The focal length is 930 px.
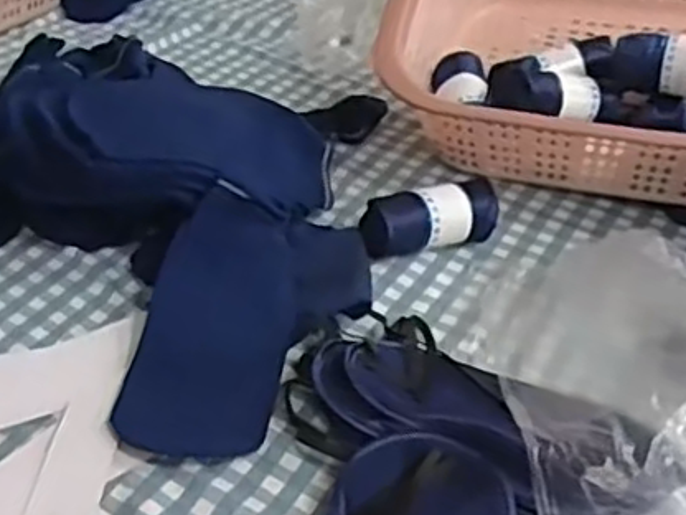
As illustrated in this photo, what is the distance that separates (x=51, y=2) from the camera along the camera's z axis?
92.1 cm

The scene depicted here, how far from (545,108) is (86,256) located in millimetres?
357

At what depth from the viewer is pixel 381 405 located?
49.4 centimetres

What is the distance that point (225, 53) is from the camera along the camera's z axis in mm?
911

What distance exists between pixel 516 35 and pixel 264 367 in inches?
18.56

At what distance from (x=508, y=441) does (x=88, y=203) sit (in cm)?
28.2

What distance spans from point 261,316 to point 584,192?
31.7cm

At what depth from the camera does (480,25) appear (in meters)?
0.864

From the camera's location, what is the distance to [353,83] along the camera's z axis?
0.892 m

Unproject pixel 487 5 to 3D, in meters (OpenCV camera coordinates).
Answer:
(0.124, -0.226, 0.859)

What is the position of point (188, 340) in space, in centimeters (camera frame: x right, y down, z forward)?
(-9.4, 4.9, 54.1)

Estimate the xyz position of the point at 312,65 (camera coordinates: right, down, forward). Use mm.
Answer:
(-34, -185, 893)

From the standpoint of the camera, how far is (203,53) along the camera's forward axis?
2.979 ft

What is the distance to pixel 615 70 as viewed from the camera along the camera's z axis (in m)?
0.746

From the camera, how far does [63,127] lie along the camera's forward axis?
564 millimetres

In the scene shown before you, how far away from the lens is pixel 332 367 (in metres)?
0.510
